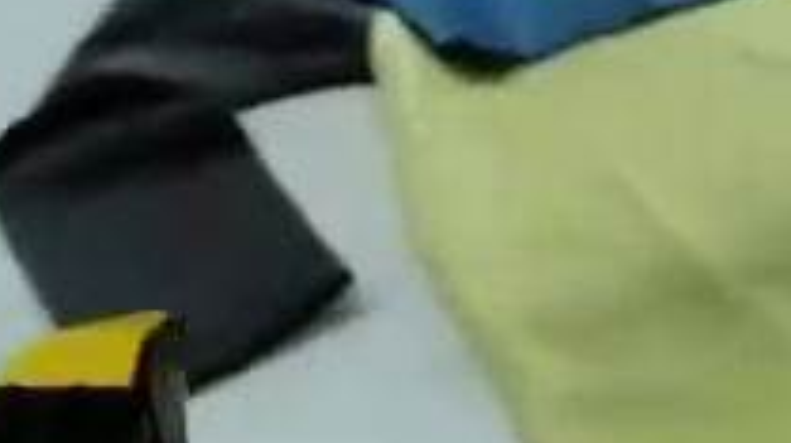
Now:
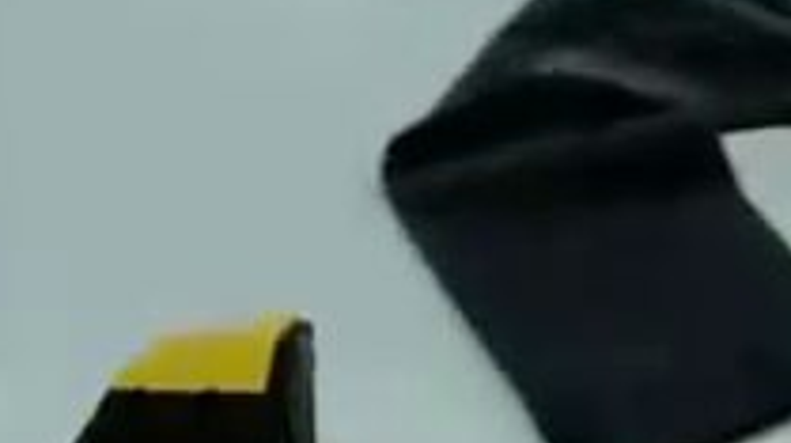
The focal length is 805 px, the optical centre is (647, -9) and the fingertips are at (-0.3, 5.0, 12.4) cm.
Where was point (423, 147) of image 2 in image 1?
[12, 147]
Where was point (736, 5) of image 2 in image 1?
out of view
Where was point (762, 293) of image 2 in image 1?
[262, 242]
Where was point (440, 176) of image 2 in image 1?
[24, 170]
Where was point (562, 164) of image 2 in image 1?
[113, 150]
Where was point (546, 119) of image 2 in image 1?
[103, 112]
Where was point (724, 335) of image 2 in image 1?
[229, 281]
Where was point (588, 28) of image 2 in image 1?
[147, 28]
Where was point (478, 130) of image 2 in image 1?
[53, 128]
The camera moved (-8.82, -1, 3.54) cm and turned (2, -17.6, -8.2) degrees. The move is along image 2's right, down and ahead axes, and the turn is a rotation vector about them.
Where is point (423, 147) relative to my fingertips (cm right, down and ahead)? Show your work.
In image 1: (12, 147)
Lens distortion: too large to triangulate
Estimated depth ~ 23.7 cm
Right of the camera ~ -6.9 cm
Down from the camera ~ 4.8 cm
From the fingertips = (right, down, depth) - fingertips = (-6.9, 4.8, 23.7) - (-0.3, 5.0, 12.4) = (-6.6, -0.2, 11.3) cm
Is that point where the fingertips would close? no
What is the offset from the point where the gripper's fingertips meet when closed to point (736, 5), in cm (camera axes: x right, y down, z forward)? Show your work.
In image 1: out of view, so can't triangulate
Estimated depth ~ 31.1 cm
Right of the camera = (x - centre x) * depth / focal length = (736 - 647) * 31.1 / 805 = 3.4 cm
Down from the camera = (y - centre y) * depth / focal length = (5 - (-9)) * 31.1 / 805 = 0.5 cm
From the fingertips = (right, down, depth) - fingertips = (3.4, 0.5, 31.1) - (-0.3, 5.0, 12.4) = (3.7, -4.5, 18.7) cm
Is that point where the fingertips would close? no
